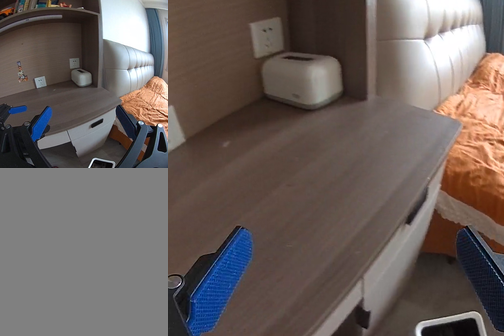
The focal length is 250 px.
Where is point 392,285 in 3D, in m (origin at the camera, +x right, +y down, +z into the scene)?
(0.139, 0.299, 0.577)

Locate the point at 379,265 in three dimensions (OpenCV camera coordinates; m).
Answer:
(0.067, 0.154, 0.372)

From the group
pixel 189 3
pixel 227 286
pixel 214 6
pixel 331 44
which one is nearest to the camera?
pixel 227 286

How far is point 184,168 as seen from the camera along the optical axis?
0.387 meters

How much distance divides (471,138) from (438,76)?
27.1cm

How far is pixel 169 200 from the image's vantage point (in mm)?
327

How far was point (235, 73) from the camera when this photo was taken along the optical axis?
49.8 centimetres

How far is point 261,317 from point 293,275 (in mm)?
56

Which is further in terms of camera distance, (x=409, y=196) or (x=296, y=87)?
(x=296, y=87)

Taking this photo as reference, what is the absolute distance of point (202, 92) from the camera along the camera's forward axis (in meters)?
0.457

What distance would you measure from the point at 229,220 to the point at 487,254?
0.951 ft

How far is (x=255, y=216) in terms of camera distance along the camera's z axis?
299 mm

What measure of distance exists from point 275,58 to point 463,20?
1.197 meters

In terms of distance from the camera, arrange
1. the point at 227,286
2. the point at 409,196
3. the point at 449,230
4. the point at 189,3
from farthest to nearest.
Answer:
the point at 449,230
the point at 189,3
the point at 409,196
the point at 227,286

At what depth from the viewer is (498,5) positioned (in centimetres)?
149.5

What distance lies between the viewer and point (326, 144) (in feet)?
1.351

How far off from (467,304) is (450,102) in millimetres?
870

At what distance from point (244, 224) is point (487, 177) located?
0.716m

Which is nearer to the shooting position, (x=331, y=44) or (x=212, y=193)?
(x=212, y=193)

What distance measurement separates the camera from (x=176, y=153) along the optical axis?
42.6 cm

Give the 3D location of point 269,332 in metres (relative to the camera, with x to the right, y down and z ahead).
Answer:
(-0.063, 0.148, 0.187)

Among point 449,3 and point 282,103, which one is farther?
point 449,3

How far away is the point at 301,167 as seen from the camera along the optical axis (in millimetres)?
368
